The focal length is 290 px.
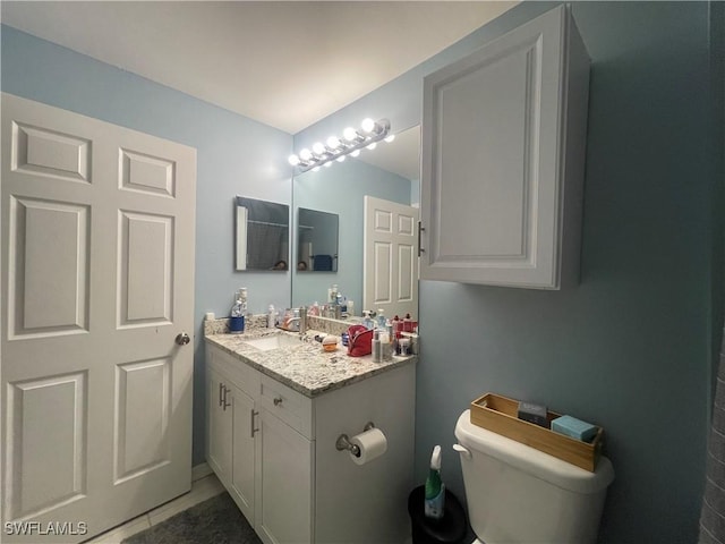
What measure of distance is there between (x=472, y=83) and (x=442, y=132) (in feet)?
0.54

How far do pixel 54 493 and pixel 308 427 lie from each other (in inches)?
49.9

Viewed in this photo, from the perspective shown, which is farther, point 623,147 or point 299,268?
point 299,268

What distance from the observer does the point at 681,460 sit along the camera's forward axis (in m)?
0.82

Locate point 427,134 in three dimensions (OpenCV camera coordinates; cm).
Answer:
(24, -50, 106)

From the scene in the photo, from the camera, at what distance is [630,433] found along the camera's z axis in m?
0.89

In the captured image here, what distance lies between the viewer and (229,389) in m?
1.51

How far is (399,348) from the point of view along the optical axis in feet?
4.59

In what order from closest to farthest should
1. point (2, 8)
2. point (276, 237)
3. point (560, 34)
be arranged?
1. point (560, 34)
2. point (2, 8)
3. point (276, 237)

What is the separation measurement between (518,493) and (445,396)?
0.44m

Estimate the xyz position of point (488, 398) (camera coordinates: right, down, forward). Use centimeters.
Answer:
(49, 49, 113)

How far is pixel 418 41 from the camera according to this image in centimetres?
131

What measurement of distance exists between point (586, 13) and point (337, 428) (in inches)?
66.6

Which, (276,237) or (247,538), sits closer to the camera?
(247,538)

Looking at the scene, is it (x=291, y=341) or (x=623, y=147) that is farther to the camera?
(x=291, y=341)

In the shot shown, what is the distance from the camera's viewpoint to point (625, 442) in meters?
0.90

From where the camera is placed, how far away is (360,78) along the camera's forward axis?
1.57 m

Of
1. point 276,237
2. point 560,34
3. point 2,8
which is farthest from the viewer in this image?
point 276,237

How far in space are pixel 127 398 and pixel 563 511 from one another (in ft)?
6.07

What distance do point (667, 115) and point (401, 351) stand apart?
122 cm

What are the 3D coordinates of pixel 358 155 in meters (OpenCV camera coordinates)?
(-0.02, -0.71, 1.77)

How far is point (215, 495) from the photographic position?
1638mm

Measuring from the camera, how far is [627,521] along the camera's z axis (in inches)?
35.2
